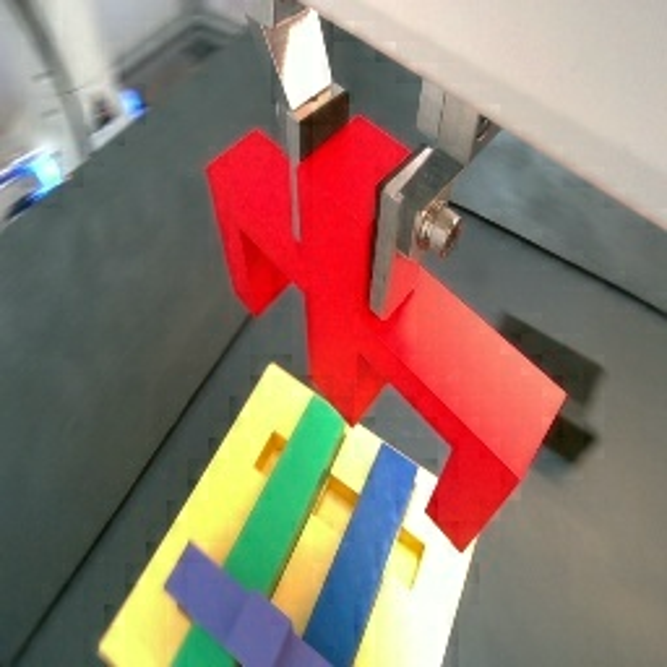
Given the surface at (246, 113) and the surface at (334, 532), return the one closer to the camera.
Pretty sure it's the surface at (334, 532).
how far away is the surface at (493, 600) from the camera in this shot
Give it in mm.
Its depth is about 375 mm.
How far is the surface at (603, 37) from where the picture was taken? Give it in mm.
The surface at (603, 37) sits about 52 mm away.
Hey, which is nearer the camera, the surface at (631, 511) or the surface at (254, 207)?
the surface at (254, 207)
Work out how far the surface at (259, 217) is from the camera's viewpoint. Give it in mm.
Approximately 175 mm.
